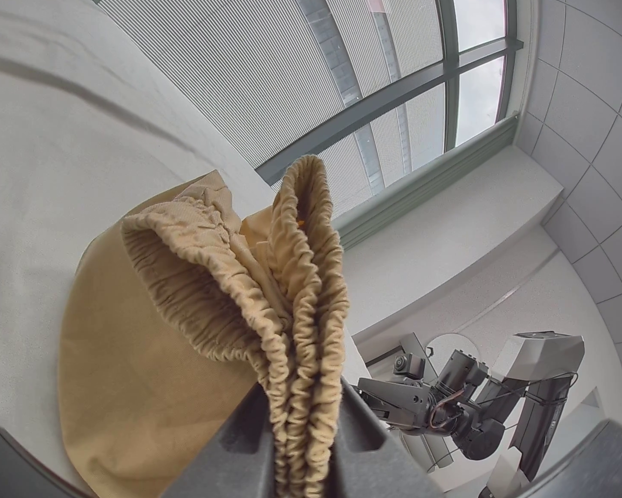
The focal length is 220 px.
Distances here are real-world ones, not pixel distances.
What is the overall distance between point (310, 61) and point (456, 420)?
4.730 feet

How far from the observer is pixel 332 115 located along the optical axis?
50.90 inches

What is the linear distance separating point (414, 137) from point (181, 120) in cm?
167.8

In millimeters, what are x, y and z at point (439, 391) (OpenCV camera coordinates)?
(174, 188, 241)

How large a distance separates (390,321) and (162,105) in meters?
2.285

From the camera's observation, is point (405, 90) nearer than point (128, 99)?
No

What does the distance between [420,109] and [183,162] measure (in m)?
1.704

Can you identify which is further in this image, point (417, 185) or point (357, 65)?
point (417, 185)

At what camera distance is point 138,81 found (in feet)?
1.333

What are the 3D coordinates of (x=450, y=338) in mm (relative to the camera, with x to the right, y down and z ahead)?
(1533, 965, 2116)

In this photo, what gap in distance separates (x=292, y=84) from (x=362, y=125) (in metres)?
0.505

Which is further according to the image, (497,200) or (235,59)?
(497,200)

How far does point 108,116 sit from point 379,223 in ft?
6.677

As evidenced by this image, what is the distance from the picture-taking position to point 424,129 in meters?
1.574

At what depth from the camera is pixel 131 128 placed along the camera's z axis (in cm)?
31.7

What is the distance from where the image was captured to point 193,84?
816mm

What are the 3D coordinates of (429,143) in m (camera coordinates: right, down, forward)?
(1.047, -0.920, 1.718)

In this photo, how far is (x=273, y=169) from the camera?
1.353m

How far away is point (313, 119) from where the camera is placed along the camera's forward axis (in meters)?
1.271

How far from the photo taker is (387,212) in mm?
1955

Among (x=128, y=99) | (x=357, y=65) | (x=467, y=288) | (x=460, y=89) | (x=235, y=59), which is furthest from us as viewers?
(x=467, y=288)

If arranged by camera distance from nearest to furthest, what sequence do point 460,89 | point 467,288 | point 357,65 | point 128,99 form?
point 128,99
point 357,65
point 460,89
point 467,288

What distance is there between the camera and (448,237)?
1.891 metres
